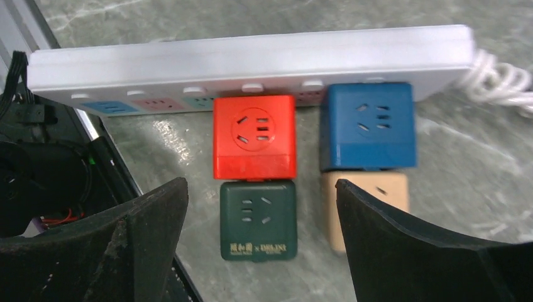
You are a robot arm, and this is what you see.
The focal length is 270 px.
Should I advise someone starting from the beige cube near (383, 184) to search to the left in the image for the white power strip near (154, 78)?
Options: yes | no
yes
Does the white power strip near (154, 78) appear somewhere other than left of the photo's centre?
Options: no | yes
no
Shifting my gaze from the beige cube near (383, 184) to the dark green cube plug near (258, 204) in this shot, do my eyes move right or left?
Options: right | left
left
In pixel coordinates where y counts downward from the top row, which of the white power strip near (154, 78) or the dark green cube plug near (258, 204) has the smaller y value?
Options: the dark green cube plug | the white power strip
the white power strip
